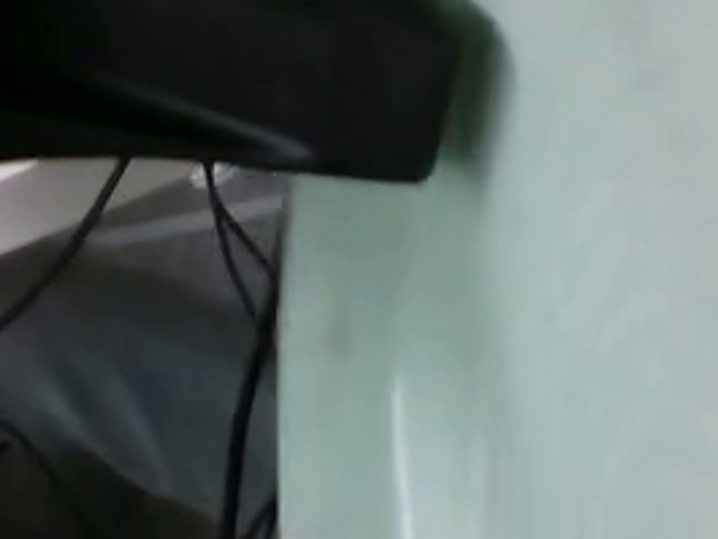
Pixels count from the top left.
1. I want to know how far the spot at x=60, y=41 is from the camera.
200 mm.
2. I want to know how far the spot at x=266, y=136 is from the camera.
200 mm.
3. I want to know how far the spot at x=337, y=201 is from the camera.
221 mm.
